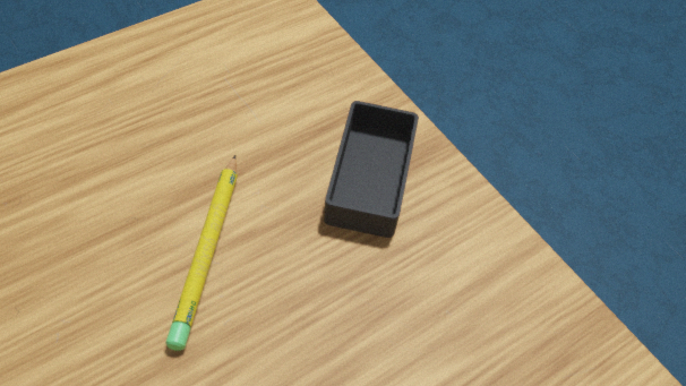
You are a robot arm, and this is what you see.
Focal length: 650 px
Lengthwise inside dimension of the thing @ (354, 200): 64mm
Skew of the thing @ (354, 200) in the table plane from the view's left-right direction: 78 degrees
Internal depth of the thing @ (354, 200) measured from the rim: 15mm
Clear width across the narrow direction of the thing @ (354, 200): 32mm
